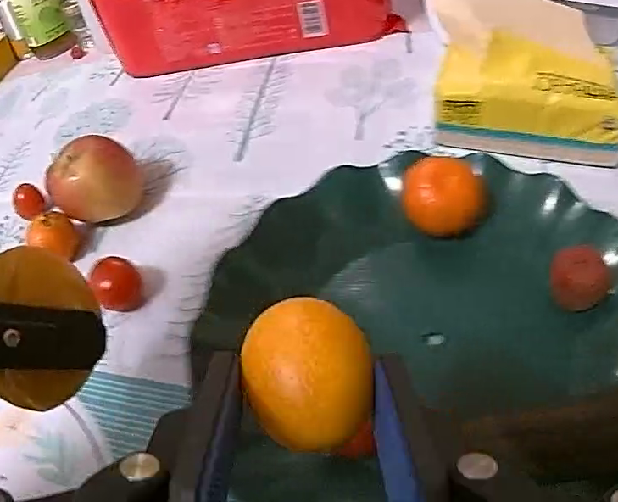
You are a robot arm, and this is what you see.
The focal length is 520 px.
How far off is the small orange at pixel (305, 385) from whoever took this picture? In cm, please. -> 10.4 cm.
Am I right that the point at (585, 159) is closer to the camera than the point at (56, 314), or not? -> No.
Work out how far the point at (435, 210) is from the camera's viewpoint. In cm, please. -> 27.5 cm.
